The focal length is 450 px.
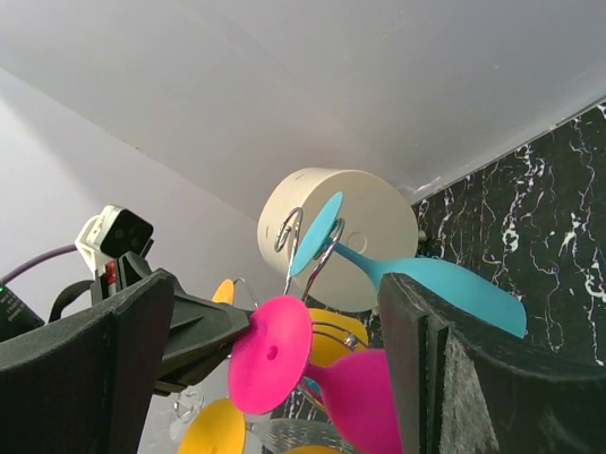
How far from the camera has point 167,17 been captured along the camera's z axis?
2.450 ft

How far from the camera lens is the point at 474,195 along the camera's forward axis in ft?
2.485

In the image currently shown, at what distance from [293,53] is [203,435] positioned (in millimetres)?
615

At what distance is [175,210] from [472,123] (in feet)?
2.136

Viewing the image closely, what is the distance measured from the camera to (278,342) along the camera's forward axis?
27.3cm

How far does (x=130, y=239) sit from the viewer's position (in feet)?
1.249

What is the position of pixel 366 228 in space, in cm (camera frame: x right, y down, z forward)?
(10.4, 0.2, 73.1)

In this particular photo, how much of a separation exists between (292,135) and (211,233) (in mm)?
320

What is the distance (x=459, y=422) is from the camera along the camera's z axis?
8.1 cm

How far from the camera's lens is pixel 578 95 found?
0.656 meters

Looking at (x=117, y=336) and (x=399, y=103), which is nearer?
(x=117, y=336)

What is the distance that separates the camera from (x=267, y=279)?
108.9cm

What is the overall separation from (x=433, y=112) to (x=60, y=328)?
2.463 ft

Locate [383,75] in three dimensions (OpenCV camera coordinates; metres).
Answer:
(0.132, -0.249, 0.732)

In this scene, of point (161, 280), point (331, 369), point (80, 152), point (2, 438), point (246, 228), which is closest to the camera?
point (2, 438)

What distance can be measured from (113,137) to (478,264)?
0.806 meters

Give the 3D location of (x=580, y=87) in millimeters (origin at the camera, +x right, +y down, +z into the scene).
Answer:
(406, -204, 650)

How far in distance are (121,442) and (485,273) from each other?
62.2 cm

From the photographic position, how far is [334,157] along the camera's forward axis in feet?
2.971

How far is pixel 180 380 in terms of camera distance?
1.034 ft

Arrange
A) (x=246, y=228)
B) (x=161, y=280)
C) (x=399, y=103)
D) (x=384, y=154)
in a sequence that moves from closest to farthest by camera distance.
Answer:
(x=161, y=280) < (x=399, y=103) < (x=384, y=154) < (x=246, y=228)

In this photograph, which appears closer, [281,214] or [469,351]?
[469,351]

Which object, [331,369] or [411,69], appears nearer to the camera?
[331,369]
